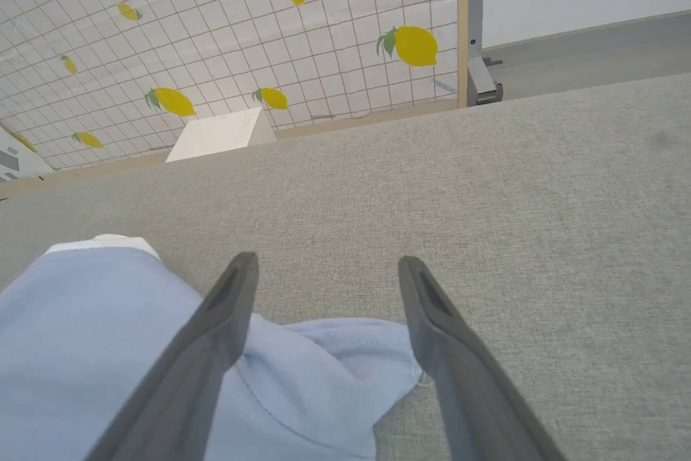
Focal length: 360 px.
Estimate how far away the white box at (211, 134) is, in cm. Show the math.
Physical size: about 22.0 cm
Edge pixels: (177, 141), (269, 123)
Size in pixels = sqrt((269 - 177)^2 + (141 - 123)^2) = 94 px
Depth = focal length * physical size / size in pixels = 360 * 22.0 / 94 = 84.3 cm
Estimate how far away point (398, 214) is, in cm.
23.9
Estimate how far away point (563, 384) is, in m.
0.153
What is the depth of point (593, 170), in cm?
21.8
